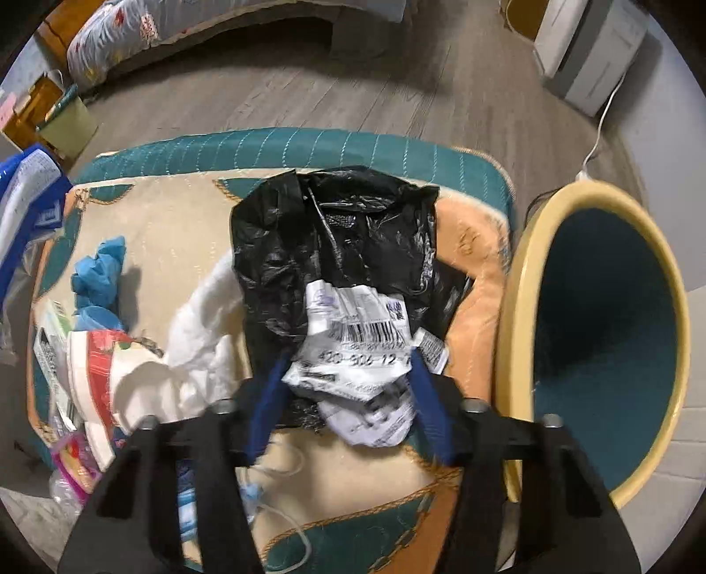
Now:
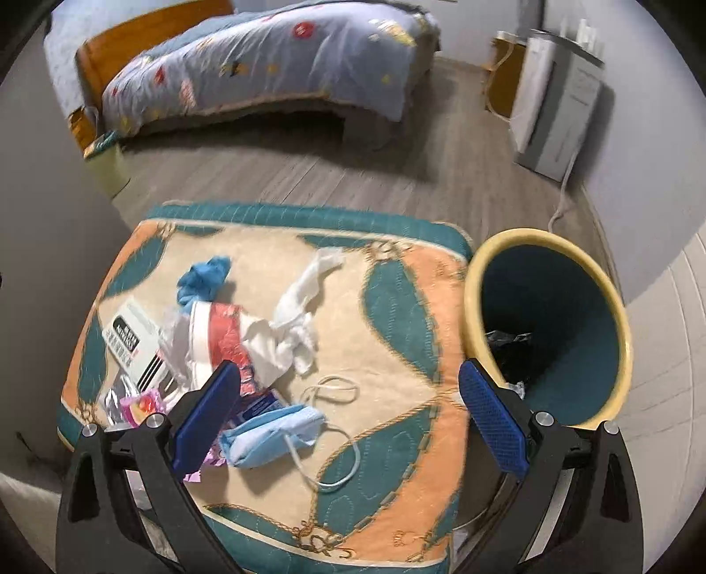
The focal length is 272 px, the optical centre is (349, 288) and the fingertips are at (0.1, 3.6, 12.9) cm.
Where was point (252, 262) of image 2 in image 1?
[161, 234]
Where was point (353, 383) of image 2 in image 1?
[300, 456]
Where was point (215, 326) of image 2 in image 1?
[94, 369]
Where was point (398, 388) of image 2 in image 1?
[371, 469]
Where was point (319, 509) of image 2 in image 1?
out of view
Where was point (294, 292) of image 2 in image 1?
[198, 305]
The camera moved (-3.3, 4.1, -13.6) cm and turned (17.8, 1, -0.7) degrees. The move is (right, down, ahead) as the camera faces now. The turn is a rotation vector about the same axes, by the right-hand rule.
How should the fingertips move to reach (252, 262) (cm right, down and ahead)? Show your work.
Same point in image 1: (161, 234)
Lens distortion: too large to triangulate
Depth ≈ 30.5 cm
Right of the camera ≈ -11.5 cm
Down from the camera ≈ -3.1 cm
Offset = (right, down, depth) − fingertips = (-11.5, -3.1, 30.5) − (0.1, 3.6, 12.9) = (-11.6, -6.7, 17.6) cm
Would closing now pinch that exact spot? no
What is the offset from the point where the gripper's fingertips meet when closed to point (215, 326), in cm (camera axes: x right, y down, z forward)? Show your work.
Same point in image 1: (94, 369)
Lens distortion: too large to triangulate
Depth ≈ 21.1 cm
Right of the camera ≈ -11.5 cm
Down from the camera ≈ 3.2 cm
Offset = (right, down, depth) − fingertips = (-11.5, 3.2, 21.1) − (0.1, 3.6, 12.9) = (-11.6, -0.4, 8.2) cm
Would closing now pinch that exact spot? no
